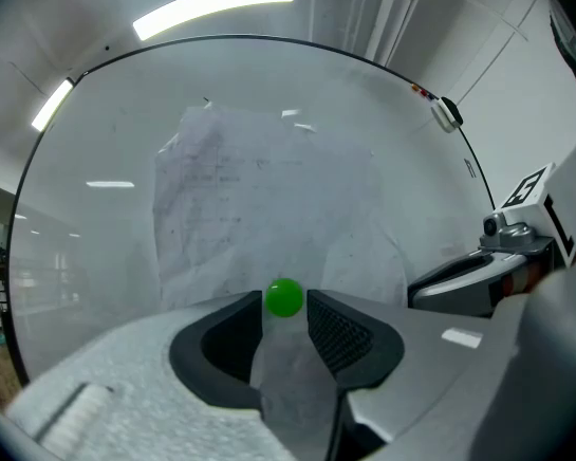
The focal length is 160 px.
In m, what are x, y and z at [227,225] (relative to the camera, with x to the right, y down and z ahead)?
(-0.047, -0.003, 0.119)

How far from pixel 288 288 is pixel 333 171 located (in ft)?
0.377

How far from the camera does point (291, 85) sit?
0.597 ft

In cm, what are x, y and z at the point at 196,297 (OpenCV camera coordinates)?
(-6.8, 5.1, 10.6)

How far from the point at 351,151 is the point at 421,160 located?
169 millimetres

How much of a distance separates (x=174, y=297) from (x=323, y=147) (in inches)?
7.44

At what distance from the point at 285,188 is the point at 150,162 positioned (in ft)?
0.454

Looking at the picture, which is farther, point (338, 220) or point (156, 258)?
point (338, 220)

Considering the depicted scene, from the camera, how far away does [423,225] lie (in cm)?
17.6

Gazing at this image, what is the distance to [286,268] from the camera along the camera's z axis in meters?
0.126

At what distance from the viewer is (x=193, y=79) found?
151 millimetres

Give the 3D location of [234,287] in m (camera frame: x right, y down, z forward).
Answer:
(-0.040, 0.043, 0.114)

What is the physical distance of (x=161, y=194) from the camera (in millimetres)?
102

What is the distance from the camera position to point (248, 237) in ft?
0.402

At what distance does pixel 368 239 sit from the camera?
14.5 centimetres

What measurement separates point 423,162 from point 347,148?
17.8 centimetres

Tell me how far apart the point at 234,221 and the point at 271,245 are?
35 millimetres

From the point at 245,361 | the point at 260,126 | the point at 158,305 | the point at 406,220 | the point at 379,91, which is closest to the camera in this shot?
the point at 245,361

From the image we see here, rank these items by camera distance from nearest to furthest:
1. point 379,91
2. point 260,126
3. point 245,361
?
point 245,361, point 260,126, point 379,91

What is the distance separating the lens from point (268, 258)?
124 mm

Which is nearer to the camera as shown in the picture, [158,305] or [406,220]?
[158,305]

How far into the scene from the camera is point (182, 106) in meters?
0.138
